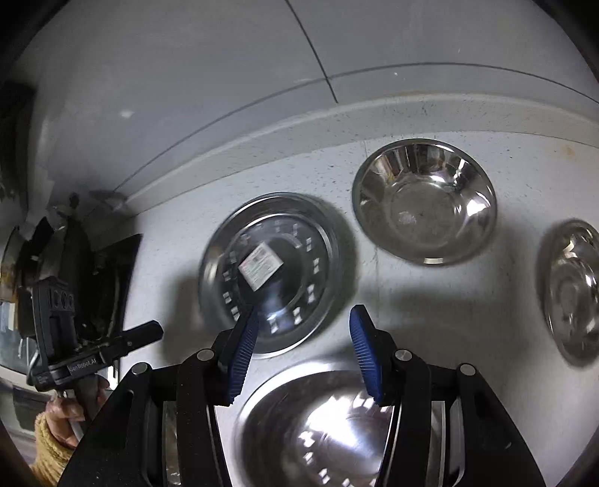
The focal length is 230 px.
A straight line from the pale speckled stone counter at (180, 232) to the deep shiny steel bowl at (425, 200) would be 341 mm long.
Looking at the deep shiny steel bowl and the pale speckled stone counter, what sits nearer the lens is the deep shiny steel bowl.
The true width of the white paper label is 43 mm.
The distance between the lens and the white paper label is 240 mm.
